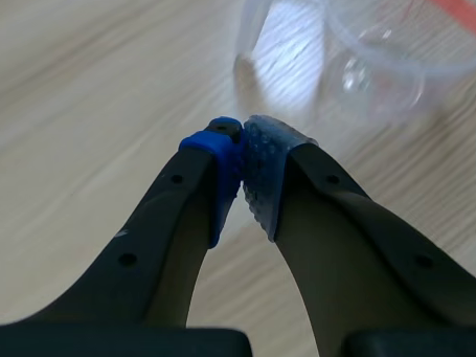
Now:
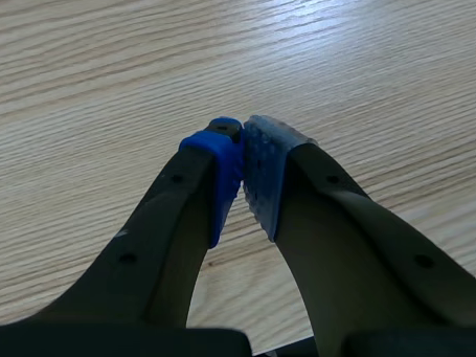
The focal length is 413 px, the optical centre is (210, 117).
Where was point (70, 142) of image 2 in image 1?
out of view
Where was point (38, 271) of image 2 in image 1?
out of view
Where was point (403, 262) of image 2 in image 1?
on the gripper
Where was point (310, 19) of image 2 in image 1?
hidden
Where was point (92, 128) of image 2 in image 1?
out of view
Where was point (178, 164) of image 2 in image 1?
on the gripper
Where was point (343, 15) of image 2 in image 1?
hidden
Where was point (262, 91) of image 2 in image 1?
out of view
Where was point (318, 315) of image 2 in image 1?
on the gripper
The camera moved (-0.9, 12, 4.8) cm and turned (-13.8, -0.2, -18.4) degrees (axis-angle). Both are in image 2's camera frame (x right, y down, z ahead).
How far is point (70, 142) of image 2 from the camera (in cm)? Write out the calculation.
In image 1: out of view, so can't triangulate
Depth by eye ~ 17.8 cm
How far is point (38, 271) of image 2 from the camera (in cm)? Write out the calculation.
In image 1: out of view, so can't triangulate
Depth by eye ~ 16.7 cm
